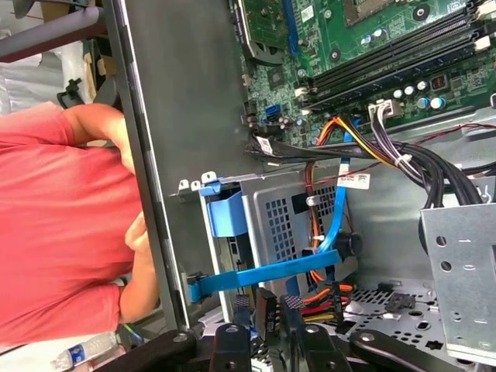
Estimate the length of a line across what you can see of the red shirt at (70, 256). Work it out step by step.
True size ≈ 46.4 cm
Edges: (70, 127), (70, 335)
Size in pixels = 335 − 127 = 208 px
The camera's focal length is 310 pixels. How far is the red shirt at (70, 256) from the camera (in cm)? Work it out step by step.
Depth = focal length × true size / size in pixels = 310 × 46.4 / 208 = 69.2 cm
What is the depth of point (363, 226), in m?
0.313
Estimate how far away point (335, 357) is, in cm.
9.3
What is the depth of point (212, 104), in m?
0.334
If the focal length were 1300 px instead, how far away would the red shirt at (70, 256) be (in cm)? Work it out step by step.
Depth = focal length × true size / size in pixels = 1300 × 46.4 / 208 = 290.0 cm
